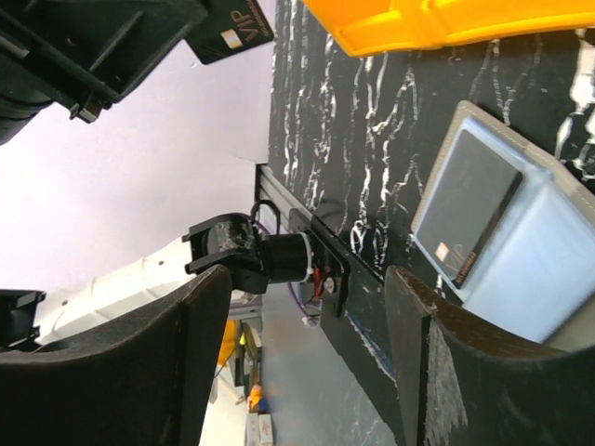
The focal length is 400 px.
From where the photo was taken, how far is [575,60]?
18.0 cm

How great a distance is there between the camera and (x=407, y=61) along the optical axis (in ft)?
1.02

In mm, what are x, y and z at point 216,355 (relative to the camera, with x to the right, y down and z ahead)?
(-26, 43, 134)

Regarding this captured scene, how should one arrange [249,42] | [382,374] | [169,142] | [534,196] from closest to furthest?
[534,196] < [249,42] < [382,374] < [169,142]

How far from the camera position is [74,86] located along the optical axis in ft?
0.83

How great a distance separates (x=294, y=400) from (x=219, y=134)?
0.47 m

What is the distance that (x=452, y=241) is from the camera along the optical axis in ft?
0.81

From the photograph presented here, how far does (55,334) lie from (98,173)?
0.33 m

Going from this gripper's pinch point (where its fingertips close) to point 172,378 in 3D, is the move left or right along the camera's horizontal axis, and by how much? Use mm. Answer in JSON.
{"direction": "left", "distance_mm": 32}

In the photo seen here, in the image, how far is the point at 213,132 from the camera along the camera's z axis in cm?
73.1

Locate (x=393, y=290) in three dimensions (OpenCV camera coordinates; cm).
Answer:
(3.2, 2.2, 13.0)

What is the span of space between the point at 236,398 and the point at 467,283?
91.9cm

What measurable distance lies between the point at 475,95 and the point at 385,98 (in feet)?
0.37

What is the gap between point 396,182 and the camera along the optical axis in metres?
0.33

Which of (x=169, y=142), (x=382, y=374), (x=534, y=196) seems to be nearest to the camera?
(x=534, y=196)

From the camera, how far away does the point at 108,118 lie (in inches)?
26.47

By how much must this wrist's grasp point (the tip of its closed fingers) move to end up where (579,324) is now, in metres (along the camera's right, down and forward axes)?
(0.110, 0.021, 0.002)

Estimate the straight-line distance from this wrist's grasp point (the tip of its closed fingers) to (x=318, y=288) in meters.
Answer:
0.36

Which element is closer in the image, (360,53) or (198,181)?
(360,53)

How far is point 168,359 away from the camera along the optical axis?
93 mm

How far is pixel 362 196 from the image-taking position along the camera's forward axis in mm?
391

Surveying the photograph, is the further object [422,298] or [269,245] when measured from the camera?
[269,245]

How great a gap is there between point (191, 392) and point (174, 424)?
0.039 feet

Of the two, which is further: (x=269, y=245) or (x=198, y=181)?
(x=198, y=181)

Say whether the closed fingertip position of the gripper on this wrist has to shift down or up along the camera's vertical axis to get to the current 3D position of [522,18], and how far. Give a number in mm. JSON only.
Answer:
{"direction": "up", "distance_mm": 108}

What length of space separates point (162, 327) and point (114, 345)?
0.048 feet

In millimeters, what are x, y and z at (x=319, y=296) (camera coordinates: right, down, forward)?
(28, 93, 505)
